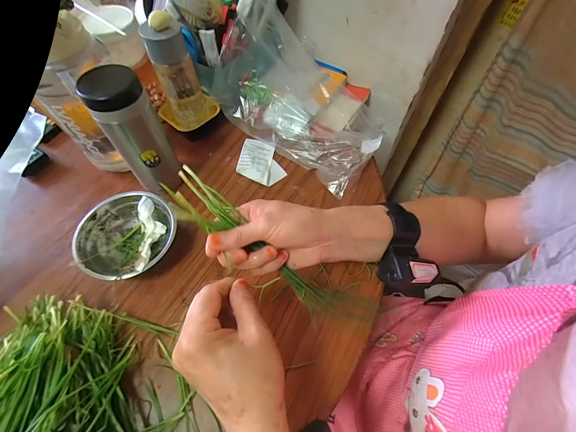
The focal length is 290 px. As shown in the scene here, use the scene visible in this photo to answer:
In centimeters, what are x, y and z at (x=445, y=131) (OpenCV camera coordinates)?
(45.2, -24.3, 80.4)

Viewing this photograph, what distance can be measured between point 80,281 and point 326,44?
0.56 metres

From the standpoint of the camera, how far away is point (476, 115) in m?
0.63

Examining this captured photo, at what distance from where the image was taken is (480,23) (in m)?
0.51

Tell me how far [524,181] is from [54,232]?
0.99m

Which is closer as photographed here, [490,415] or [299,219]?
[490,415]

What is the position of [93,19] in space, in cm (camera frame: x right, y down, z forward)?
(-27.7, -28.0, 41.3)

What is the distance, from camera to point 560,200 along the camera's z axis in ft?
0.83

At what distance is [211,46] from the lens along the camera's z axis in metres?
0.44

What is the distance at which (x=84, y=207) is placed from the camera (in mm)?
444

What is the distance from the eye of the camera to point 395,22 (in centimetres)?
45.0

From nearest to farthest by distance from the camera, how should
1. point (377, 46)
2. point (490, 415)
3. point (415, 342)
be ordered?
point (490, 415)
point (415, 342)
point (377, 46)

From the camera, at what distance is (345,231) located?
299 mm

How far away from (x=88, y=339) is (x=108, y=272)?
8.1cm

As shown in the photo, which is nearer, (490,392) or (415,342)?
(490,392)

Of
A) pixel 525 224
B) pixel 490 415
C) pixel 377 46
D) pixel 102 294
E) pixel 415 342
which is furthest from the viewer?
pixel 377 46

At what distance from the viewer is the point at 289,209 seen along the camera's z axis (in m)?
0.29

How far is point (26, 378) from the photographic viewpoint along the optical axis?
0.28 meters

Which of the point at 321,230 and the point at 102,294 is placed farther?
the point at 102,294

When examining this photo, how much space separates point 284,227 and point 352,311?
16.3cm

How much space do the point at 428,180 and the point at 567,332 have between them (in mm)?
692

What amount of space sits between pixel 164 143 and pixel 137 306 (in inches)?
8.76

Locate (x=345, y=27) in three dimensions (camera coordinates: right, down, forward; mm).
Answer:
(101, -330, 495)
